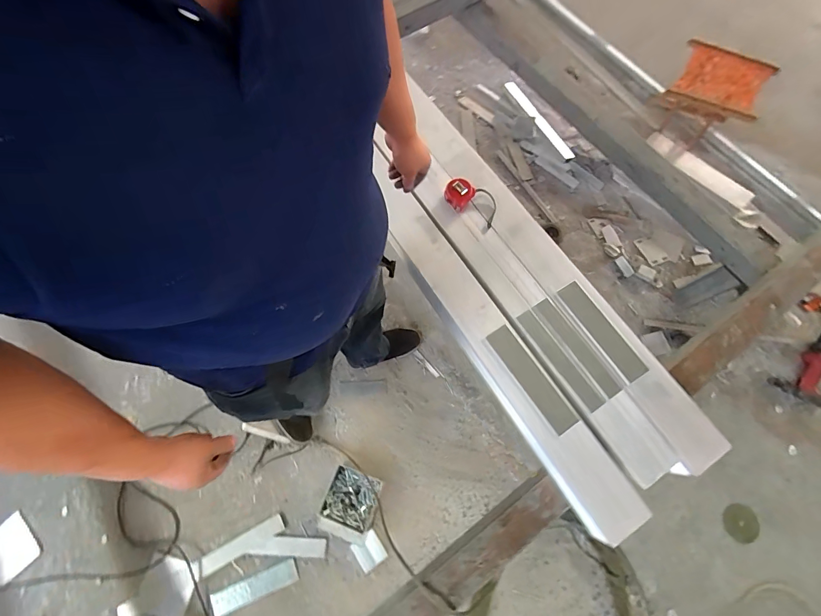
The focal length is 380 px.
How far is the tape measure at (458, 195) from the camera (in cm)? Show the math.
Edge pixels: (468, 180), (449, 204)
Physical span ≈ 7.3 cm
Span in the image = √((468 − 449)² + (204 − 180)²) = 31 px
Distance = focal length × physical span / span in the image = 380 × 7.3 / 31 = 89.5 cm
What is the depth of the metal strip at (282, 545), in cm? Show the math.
Edge pixels: (251, 546), (326, 549)
Physical span ≈ 23.3 cm
Span in the image = √((326 − 251)² + (549 − 546)²) = 75 px
Distance = focal length × physical span / span in the image = 380 × 23.3 / 75 = 118.1 cm
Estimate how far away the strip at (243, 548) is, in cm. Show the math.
Edge pixels: (198, 571), (283, 521)
Physical span ≈ 30.1 cm
Span in the image = √((283 − 198)² + (571 − 521)²) = 99 px
Distance = focal length × physical span / span in the image = 380 × 30.1 / 99 = 115.5 cm
